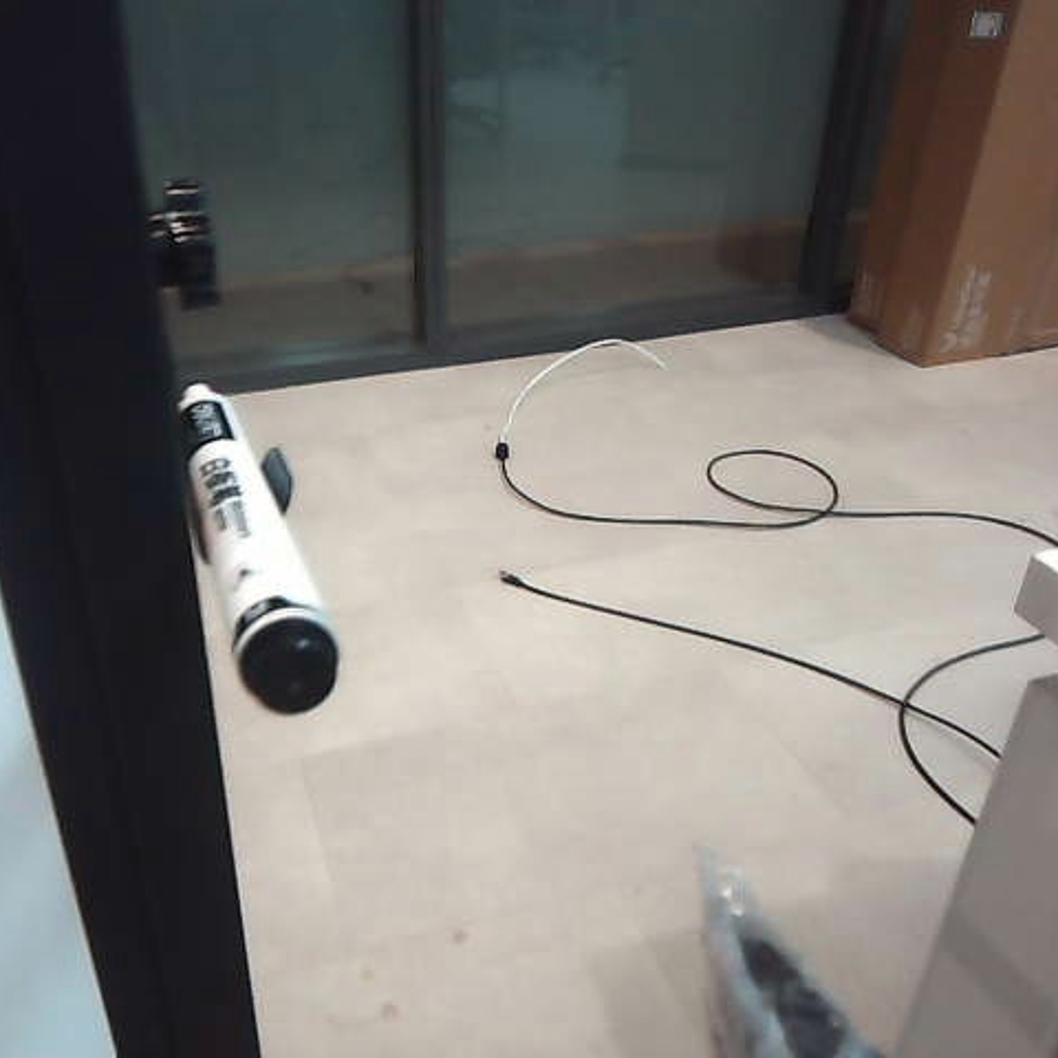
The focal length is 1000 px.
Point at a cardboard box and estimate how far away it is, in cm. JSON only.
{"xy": [995, 177], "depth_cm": 213.6}
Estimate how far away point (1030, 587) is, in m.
0.342
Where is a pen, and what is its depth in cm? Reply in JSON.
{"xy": [245, 552], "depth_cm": 16.5}
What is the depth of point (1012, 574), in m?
1.646
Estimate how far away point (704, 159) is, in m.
2.345
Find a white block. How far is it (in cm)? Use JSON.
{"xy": [1037, 838], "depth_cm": 35.7}
